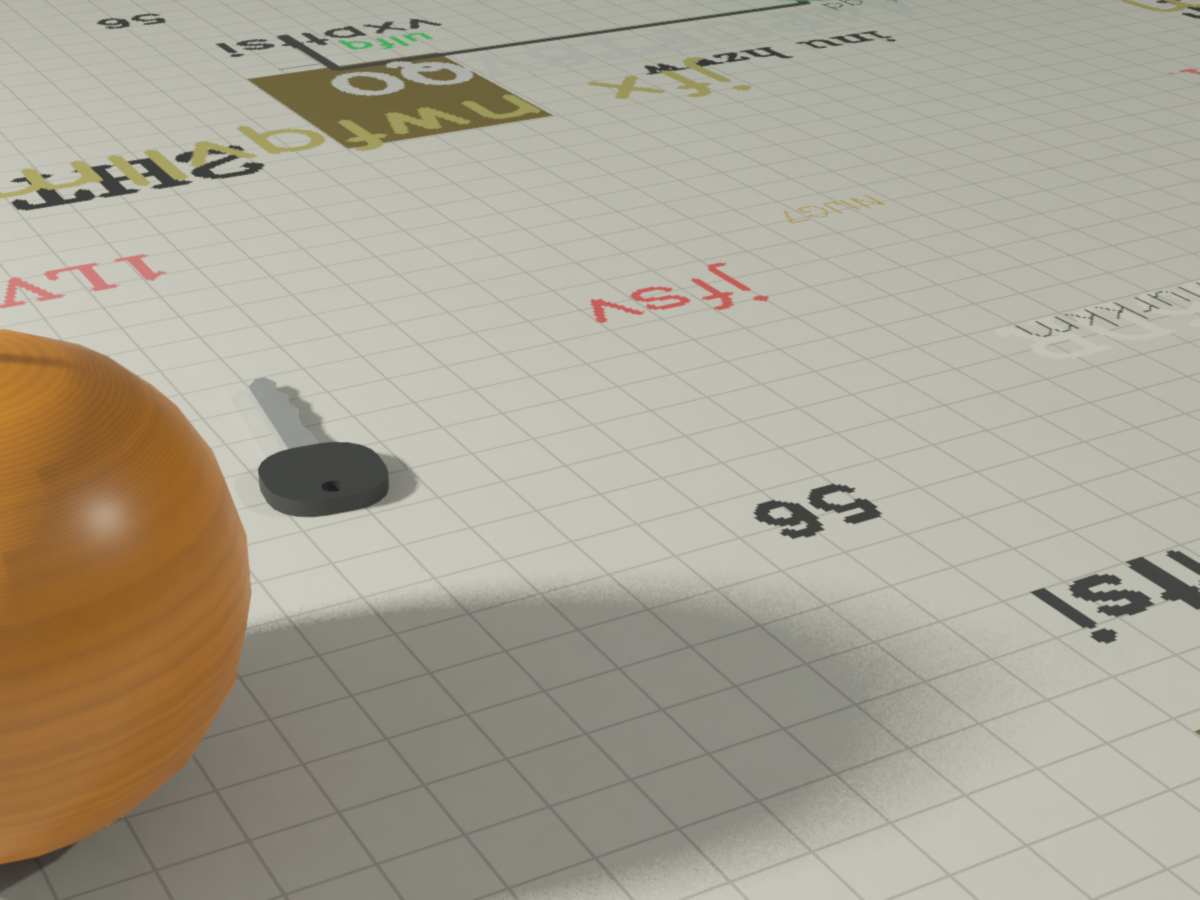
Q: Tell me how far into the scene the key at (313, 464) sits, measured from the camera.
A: 0.337 metres
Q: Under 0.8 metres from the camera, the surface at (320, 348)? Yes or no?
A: yes
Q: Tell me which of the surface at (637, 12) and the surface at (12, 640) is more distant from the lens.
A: the surface at (637, 12)
